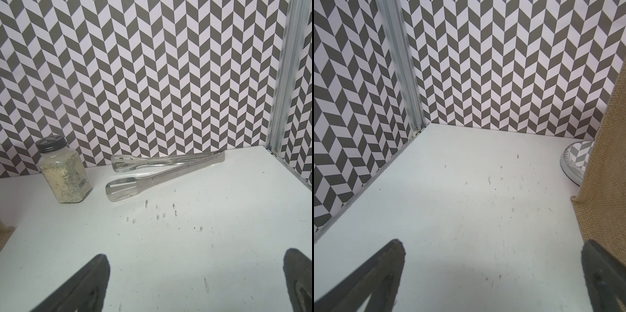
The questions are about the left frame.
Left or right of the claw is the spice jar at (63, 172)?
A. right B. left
B.
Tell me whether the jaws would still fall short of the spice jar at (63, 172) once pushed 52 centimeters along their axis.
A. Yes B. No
B.
